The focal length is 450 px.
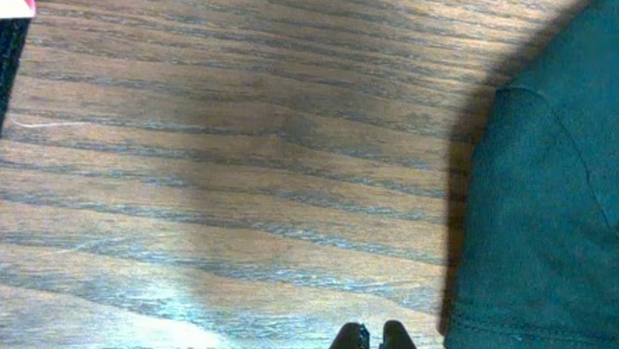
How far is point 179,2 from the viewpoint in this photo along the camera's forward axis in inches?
6.40

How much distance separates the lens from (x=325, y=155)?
163mm

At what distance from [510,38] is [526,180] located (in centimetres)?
5.7

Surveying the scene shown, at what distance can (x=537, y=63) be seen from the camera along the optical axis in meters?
0.169

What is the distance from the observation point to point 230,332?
157 mm

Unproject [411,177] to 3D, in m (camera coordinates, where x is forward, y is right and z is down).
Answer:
(0.166, 0.038, 0.001)

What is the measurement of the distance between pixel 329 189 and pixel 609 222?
114 millimetres

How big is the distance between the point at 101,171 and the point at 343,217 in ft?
0.269

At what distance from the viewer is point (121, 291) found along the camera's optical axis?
0.509 feet

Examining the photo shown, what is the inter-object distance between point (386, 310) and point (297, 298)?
0.033 meters

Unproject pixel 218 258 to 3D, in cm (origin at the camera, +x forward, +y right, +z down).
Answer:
(15.8, -3.0, 2.9)

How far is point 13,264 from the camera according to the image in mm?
153

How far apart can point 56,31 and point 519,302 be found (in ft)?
0.611

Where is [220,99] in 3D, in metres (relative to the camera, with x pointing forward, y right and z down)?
(0.162, -0.030, -0.026)

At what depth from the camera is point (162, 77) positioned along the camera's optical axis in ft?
0.527

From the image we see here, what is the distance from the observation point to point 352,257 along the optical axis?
16.2cm

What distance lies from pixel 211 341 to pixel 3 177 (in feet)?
0.275

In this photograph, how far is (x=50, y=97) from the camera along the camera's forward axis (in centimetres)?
15.7
